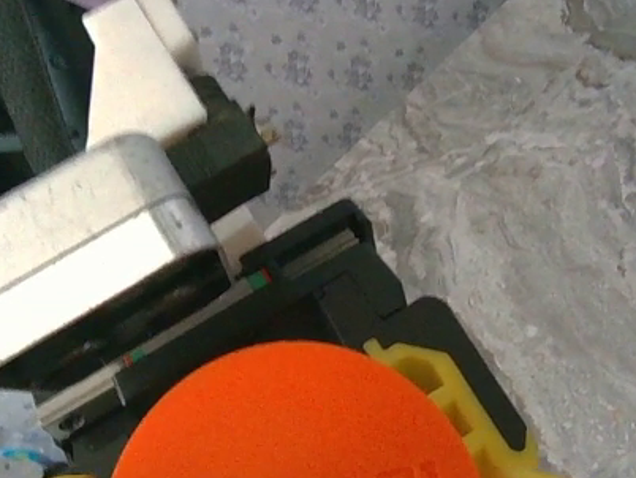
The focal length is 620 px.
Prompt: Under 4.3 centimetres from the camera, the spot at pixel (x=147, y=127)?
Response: no

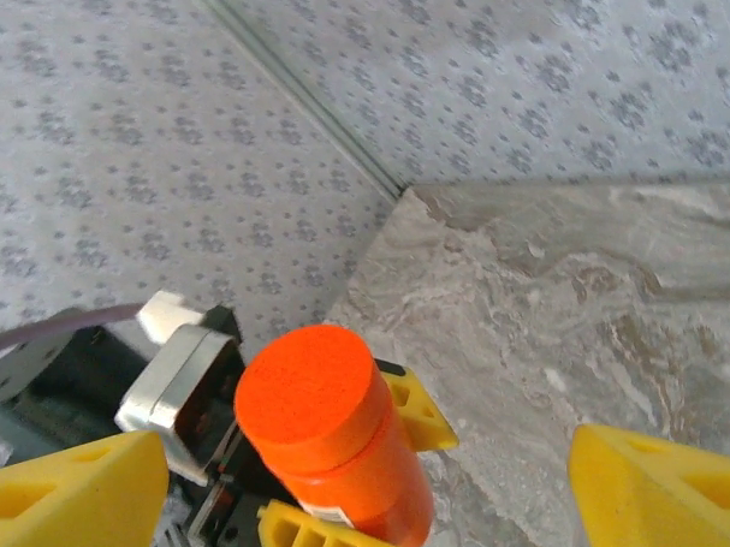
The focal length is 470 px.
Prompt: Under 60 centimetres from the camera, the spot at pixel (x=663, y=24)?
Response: yes

